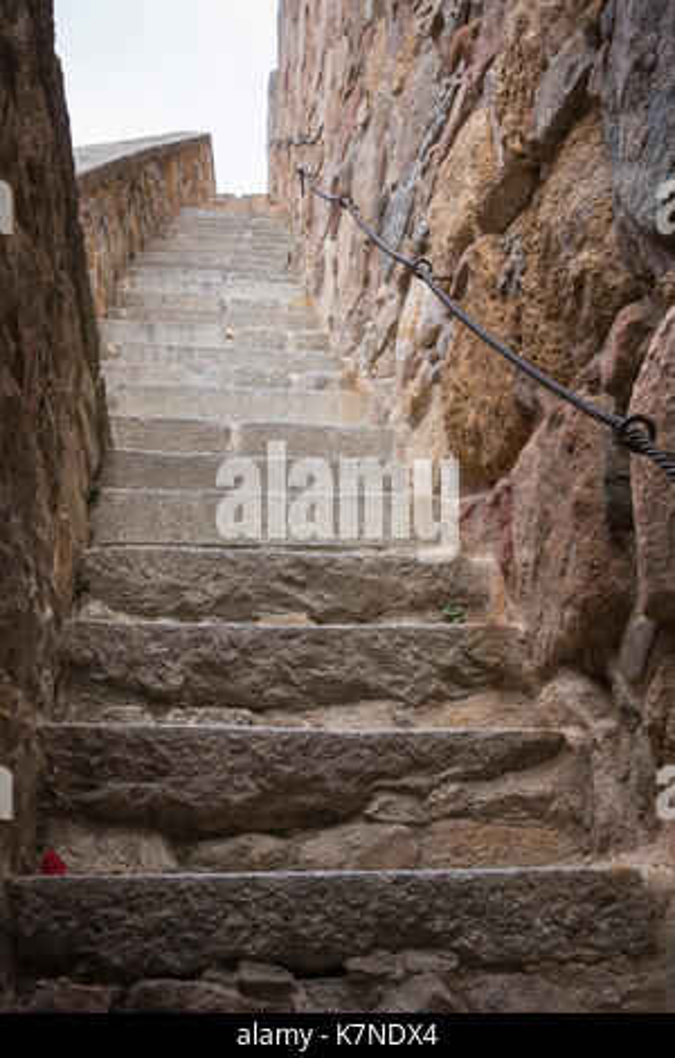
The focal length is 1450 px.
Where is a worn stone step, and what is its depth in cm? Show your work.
Location: (313, 798)
Endpoints: (43, 793), (579, 802)
Apparent size = sqrt((579 - 43)**2 + (802 - 793)**2) = 536 px
True size ~ 102.2 cm
Depth = focal length * true size / apparent size = 1450 * 102.2 / 536 = 276.5 cm
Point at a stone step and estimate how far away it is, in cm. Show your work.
Location: (354, 928)
Endpoints: (12, 924), (660, 937)
Apparent size = sqrt((660 - 12)**2 + (937 - 924)**2) = 648 px
True size ~ 112.0 cm
Depth = focal length * true size / apparent size = 1450 * 112.0 / 648 = 250.6 cm
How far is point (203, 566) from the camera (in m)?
3.279
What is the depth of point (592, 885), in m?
2.544
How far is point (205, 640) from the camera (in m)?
3.025
